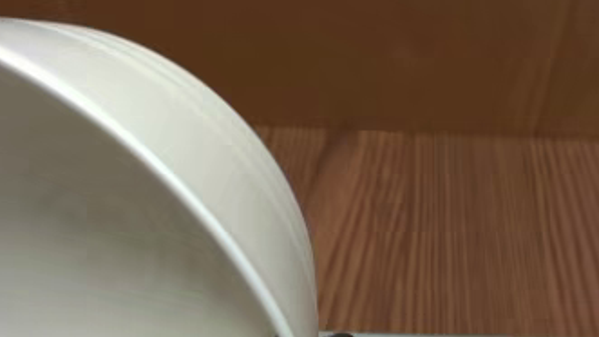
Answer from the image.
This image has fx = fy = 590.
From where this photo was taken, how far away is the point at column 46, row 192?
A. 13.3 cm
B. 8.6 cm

A.

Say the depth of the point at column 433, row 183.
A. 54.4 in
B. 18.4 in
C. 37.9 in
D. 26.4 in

B.

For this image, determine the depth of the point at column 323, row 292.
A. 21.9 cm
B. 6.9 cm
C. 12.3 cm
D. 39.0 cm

D.

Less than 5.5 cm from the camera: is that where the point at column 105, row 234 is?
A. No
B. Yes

A.

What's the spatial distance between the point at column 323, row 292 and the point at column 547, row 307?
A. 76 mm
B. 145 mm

B.

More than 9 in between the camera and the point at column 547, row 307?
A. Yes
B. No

A.

